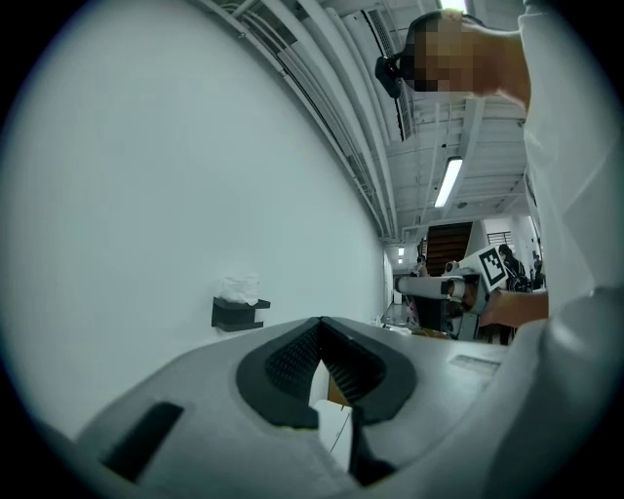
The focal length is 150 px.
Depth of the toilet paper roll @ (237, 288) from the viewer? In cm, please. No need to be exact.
40 cm

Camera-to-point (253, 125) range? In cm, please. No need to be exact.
57 cm

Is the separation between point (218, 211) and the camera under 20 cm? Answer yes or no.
no

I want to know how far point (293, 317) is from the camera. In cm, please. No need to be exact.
72 cm

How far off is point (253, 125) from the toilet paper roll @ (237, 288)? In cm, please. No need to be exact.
75 cm

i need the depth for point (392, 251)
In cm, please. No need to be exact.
467 cm

